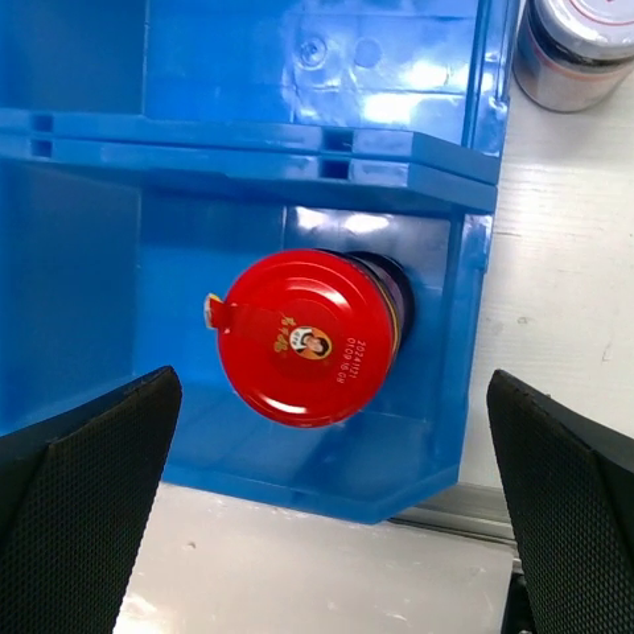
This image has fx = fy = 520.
What is the distance between the camera and the cap near (308, 336), in mm?

186 millimetres.

Does the end effector need a leftward or rightward shift to align with the cap near (308, 336)?

Left.

